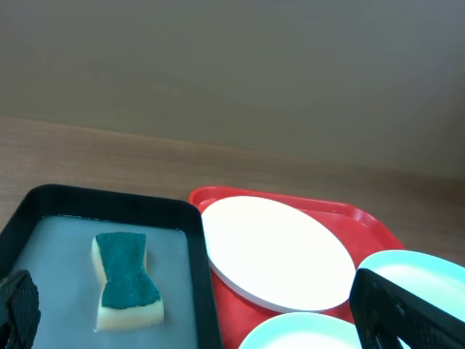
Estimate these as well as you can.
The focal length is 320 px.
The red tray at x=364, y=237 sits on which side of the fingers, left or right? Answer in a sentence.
To line up with the red tray, the gripper must shift right.

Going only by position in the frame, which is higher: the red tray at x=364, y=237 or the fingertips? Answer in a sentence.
The red tray at x=364, y=237 is higher in the frame.

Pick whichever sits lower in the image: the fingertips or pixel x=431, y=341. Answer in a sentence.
In the image, pixel x=431, y=341 appears lower than the fingertips.

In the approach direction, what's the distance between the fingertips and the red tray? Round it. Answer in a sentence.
In the pointing direction, the distance still to close between the jaws and the red tray is 30 cm.

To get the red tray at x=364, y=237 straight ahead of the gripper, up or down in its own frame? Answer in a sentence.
For pointing at the red tray at x=364, y=237, the required vertical shift in the tool frame is down.

